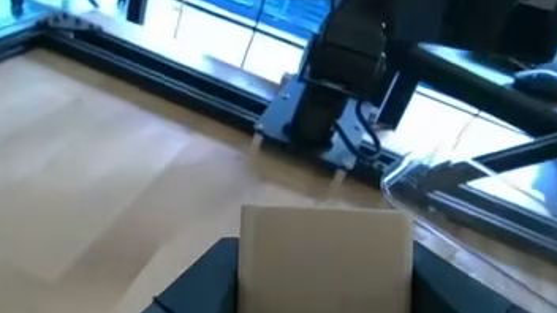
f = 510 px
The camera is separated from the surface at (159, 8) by 311.2 cm.
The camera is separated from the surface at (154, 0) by 316.6 cm.
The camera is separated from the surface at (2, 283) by 36.4 cm.
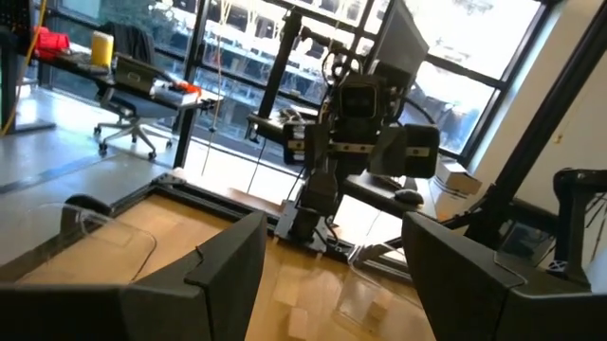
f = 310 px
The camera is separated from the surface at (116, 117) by 343.3 cm.
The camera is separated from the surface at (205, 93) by 252.7 cm.
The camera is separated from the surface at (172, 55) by 342.1 cm.
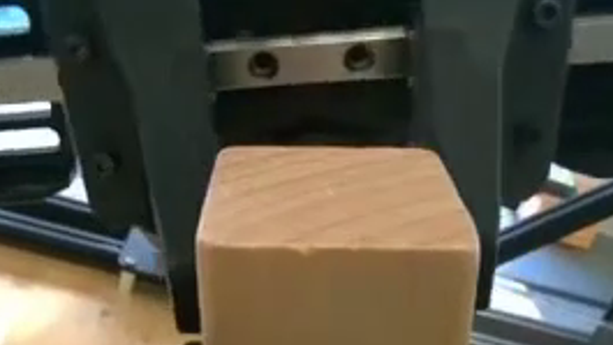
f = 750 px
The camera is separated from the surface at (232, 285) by 7.8 cm.
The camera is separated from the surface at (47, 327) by 52.3 cm.
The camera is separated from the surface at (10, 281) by 55.8 cm.
